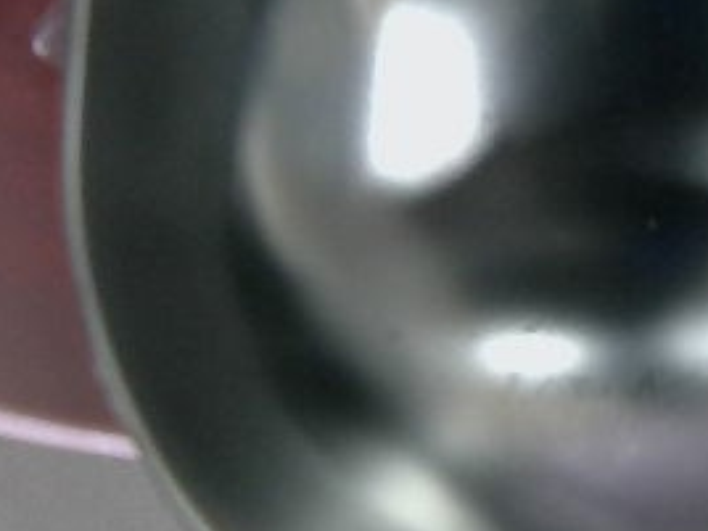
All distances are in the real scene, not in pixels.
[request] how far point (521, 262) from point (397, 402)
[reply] Approx. 0.6in
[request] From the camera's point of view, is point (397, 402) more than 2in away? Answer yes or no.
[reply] Yes
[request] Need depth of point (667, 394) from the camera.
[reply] Approx. 3.7in
